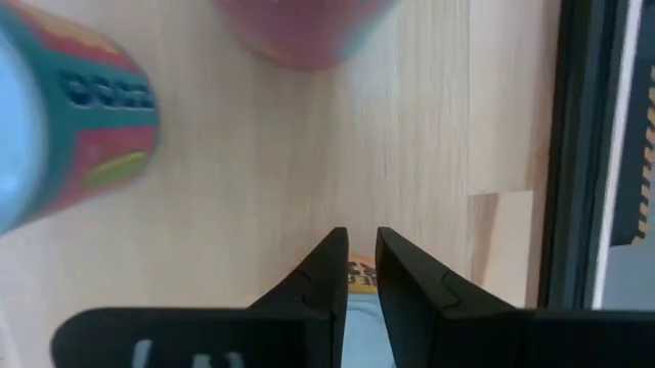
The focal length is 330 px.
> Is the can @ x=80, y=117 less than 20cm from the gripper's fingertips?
yes
